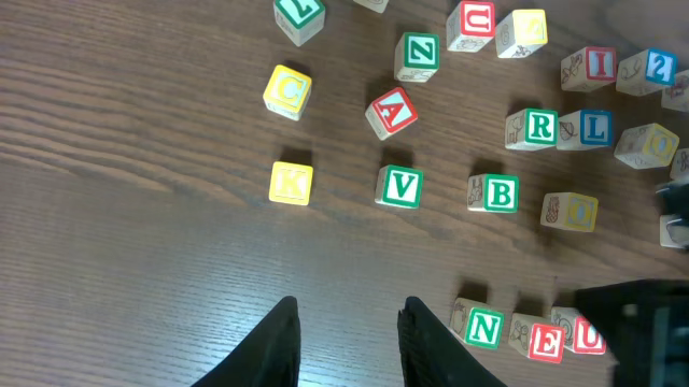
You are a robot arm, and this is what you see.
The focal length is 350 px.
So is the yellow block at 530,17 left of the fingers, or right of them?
Right!
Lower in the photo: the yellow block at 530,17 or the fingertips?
In the photo, the fingertips appear lower than the yellow block at 530,17.
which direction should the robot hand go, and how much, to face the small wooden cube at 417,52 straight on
Move 5.7cm to the right and 5.1cm up to align with the small wooden cube at 417,52.
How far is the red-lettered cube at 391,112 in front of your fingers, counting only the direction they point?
About 20.6cm.
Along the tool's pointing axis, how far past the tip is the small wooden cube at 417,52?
That'd be 23.2cm.
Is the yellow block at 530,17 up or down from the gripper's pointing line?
To aim directly at the yellow block at 530,17, the end effector must shift, in its own frame, up.
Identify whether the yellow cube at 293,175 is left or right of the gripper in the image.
Left!
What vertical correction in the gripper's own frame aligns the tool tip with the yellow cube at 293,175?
The TCP, moving up or down in the gripper's frame to center on the yellow cube at 293,175, needs to go 3.2cm down.
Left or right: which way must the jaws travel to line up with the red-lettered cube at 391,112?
Going by the photo, right.
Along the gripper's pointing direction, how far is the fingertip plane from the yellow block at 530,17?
26.0cm forward.
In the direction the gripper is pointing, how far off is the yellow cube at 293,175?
17.4cm.
